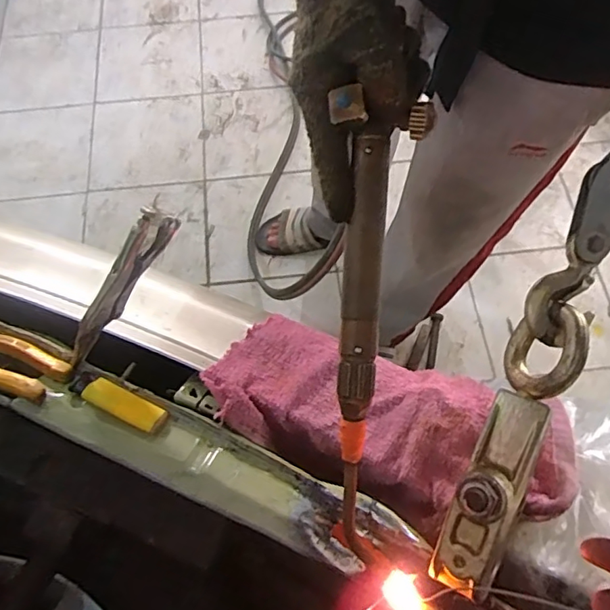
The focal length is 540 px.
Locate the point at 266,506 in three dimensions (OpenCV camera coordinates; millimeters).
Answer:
(-29, 151, 402)

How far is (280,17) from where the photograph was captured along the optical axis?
5.625ft

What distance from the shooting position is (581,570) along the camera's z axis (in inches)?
14.91

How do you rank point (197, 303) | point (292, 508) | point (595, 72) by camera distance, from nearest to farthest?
1. point (292, 508)
2. point (595, 72)
3. point (197, 303)

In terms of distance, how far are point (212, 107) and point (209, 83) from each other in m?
0.097

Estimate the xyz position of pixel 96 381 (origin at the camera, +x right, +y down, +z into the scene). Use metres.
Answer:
(-0.173, 0.063, 0.443)

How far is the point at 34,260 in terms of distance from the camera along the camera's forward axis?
58.3cm

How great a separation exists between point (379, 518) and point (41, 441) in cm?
31.2

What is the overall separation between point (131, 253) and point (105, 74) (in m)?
1.504

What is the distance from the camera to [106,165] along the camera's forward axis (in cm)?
149.8

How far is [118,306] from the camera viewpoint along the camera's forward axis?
0.446 metres

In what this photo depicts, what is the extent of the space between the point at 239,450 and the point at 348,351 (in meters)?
0.137

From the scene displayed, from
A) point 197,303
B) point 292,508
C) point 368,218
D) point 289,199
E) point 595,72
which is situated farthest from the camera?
point 289,199

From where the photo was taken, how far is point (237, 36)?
1689 millimetres

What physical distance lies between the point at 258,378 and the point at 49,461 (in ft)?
0.671

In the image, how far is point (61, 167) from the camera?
59.52 inches

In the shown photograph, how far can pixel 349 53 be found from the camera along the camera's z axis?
327 millimetres

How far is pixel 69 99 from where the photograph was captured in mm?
1635

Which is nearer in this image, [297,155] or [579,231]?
[579,231]

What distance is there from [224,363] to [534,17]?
381 millimetres

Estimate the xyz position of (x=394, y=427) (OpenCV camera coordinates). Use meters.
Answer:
(0.077, 0.105, 0.460)

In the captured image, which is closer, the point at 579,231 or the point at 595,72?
the point at 579,231

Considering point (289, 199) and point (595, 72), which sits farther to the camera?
point (289, 199)
